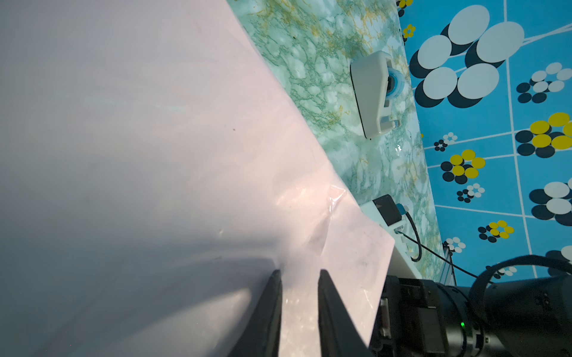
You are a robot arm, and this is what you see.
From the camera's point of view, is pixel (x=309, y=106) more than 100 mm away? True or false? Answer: True.
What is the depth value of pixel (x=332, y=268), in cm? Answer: 10.8 cm.
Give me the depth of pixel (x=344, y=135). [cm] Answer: 28.3 cm.
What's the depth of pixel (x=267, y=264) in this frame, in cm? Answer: 9.0 cm.
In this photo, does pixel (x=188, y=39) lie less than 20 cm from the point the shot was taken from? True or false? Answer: True.
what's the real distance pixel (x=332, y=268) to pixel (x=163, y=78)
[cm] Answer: 11.1 cm.
